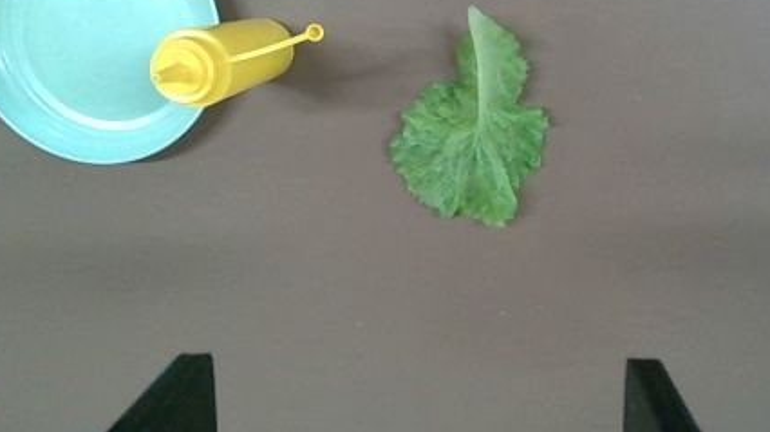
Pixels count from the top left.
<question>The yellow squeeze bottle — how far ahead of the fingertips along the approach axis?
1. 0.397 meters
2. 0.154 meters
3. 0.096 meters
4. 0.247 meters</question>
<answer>4.</answer>
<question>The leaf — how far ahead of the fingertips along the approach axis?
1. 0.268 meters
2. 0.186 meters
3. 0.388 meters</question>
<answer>3.</answer>
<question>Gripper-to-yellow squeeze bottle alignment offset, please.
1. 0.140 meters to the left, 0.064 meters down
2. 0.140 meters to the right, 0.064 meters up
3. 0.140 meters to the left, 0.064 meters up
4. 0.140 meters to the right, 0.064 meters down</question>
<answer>3.</answer>
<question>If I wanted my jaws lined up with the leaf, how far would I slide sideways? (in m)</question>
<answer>0.009 meters to the right</answer>
